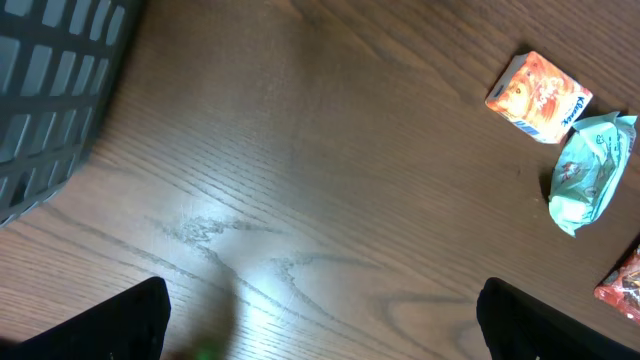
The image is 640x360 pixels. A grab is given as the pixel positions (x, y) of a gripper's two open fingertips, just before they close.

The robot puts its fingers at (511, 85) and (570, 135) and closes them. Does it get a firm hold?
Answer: No

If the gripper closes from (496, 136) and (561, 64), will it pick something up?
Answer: Yes

